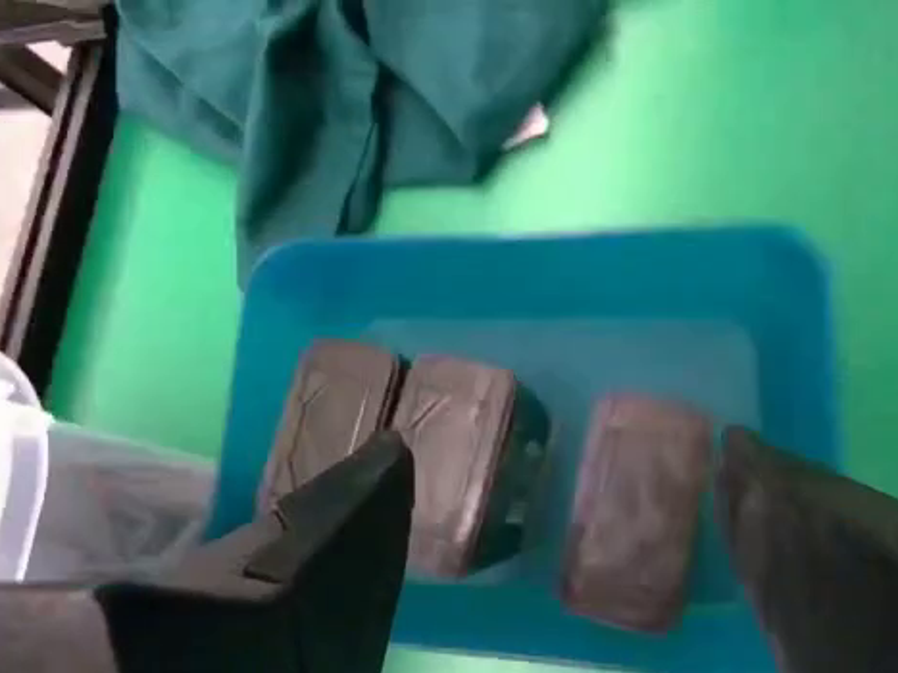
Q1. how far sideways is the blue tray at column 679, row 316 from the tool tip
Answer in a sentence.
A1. To line the gripper up with the blue tray, it needs to move 5.9 cm to the right.

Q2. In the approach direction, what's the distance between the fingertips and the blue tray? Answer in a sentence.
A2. Counting only the direction the gripper points, the blue tray is ahead of the jaw tips by 14.1 cm.

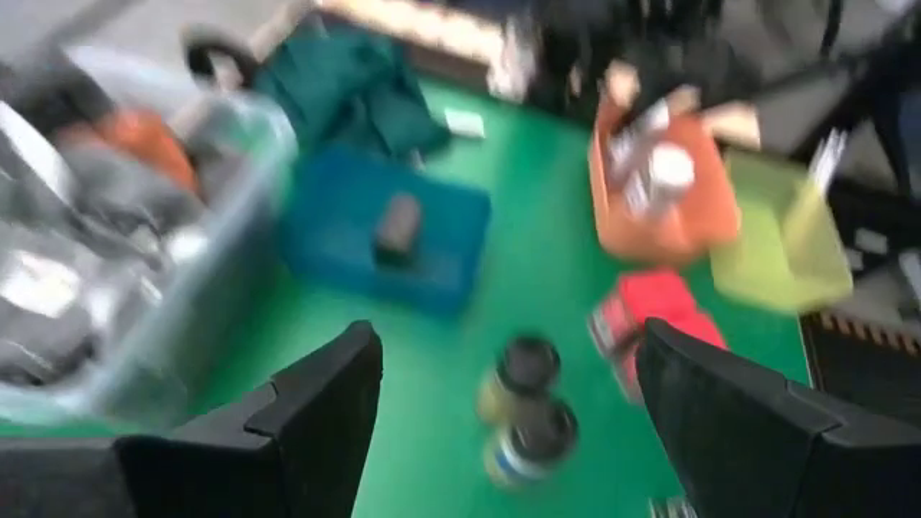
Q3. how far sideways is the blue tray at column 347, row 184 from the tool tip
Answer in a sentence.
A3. To line the gripper up with the blue tray, it needs to move 13.7 cm to the left.

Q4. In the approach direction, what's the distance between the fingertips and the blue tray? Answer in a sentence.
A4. Counting only the direction the gripper points, the blue tray is ahead of the jaw tips by 40.0 cm.

